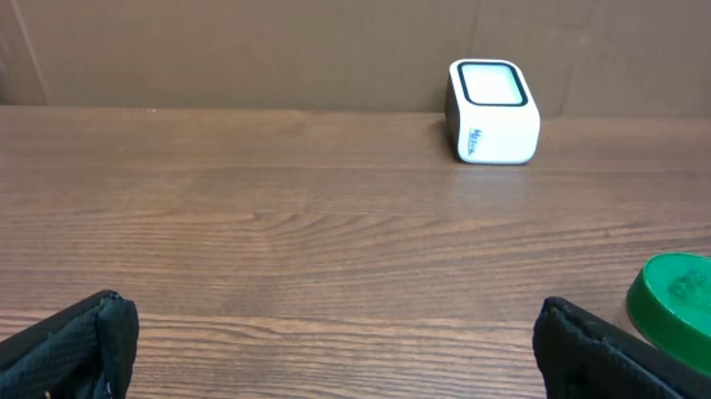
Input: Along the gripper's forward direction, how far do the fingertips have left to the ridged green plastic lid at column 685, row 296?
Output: about 9.2 cm
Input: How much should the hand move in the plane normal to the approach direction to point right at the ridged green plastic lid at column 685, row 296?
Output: right 18.2 cm / down 8.1 cm
